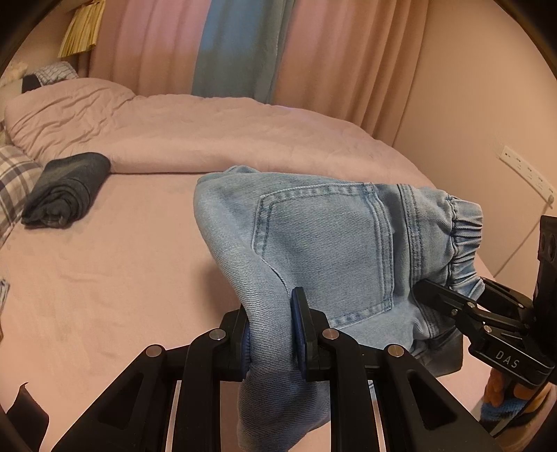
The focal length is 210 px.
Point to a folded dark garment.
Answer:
(66, 191)

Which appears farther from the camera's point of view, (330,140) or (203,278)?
(330,140)

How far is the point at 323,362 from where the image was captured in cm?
6.6

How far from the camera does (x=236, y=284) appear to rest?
4.00 inches

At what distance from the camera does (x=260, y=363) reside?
0.084m

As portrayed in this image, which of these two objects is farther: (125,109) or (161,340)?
(125,109)

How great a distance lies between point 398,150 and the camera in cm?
132.6

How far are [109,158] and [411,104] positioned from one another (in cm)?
173.8

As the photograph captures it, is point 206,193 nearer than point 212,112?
Yes

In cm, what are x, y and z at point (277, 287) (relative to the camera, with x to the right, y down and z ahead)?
(0.0, 2.5, 10.8)

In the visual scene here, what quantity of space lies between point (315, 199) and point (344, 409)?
11.4cm

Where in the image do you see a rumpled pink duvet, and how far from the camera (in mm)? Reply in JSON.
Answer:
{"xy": [209, 132], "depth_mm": 553}

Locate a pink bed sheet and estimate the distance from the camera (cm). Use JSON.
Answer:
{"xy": [104, 278], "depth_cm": 23.7}

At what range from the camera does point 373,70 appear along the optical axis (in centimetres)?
96.5

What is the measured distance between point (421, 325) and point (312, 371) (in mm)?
117

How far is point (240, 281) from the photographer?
0.101m

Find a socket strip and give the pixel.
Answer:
[526, 174]

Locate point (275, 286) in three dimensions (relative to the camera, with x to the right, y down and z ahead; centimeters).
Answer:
(-0.1, 2.5, 10.7)

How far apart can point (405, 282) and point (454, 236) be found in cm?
5.7

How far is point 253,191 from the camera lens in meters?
0.136

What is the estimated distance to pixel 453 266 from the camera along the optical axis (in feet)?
0.418
